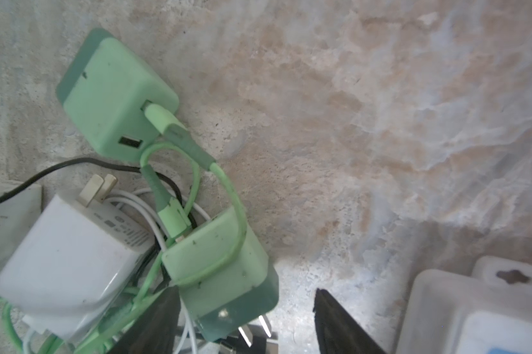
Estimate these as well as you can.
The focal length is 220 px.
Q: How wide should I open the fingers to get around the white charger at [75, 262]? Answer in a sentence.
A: I'd put it at 52 millimeters.
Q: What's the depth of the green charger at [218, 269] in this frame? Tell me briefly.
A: Around 99 millimeters.
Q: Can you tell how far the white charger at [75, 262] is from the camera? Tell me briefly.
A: 105 millimeters from the camera.
